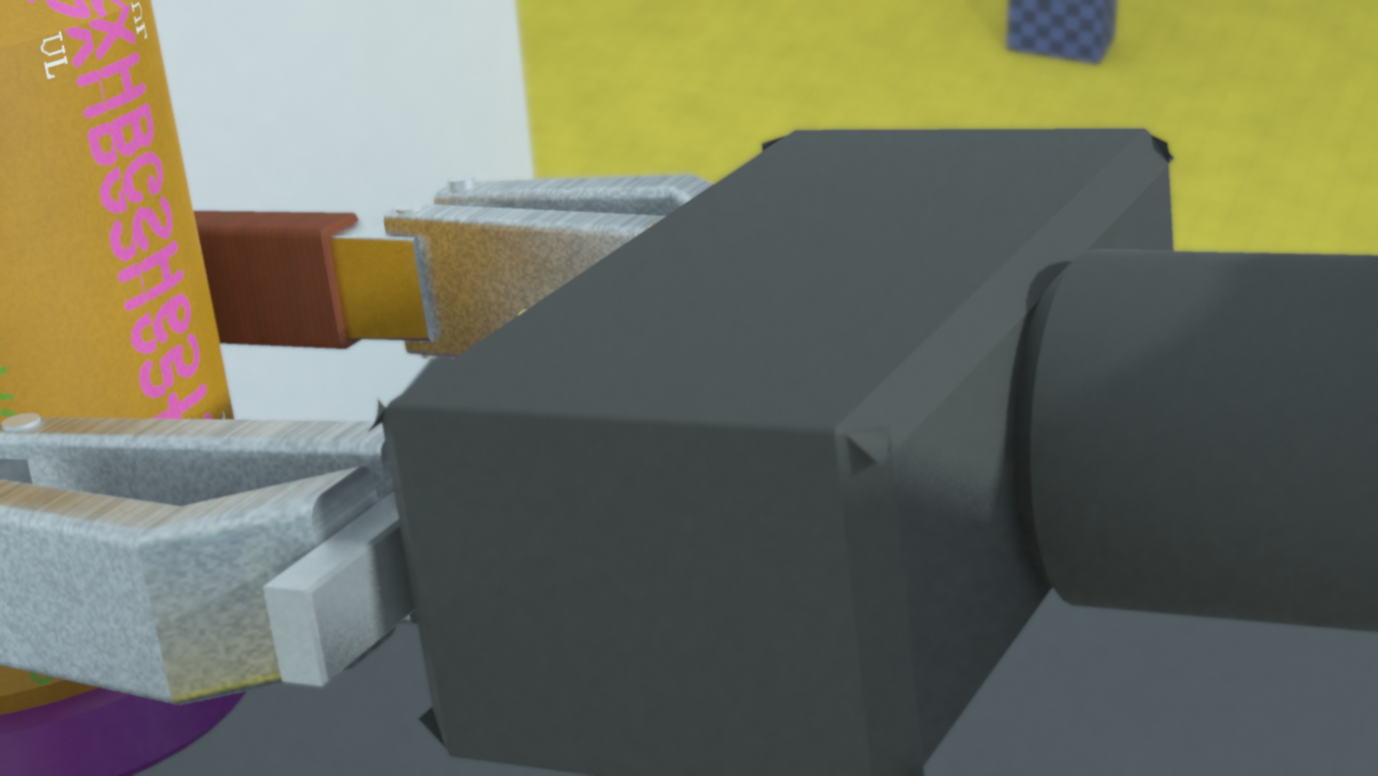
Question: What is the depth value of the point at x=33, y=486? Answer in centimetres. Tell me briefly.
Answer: 26.7 cm.

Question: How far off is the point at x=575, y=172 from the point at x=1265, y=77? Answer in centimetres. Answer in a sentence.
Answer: They're about 73.3 cm apart.

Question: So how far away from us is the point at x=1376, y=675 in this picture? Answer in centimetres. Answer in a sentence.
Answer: That's 57.1 cm.

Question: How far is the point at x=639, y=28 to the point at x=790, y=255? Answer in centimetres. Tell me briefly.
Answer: Estimated: 241.0 cm.

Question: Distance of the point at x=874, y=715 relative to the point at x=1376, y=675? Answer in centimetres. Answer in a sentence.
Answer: My estimate is 36.9 cm.

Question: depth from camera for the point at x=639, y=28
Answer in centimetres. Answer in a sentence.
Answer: It's 265.6 cm away.

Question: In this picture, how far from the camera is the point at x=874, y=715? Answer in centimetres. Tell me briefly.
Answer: 23.5 cm, roughly.

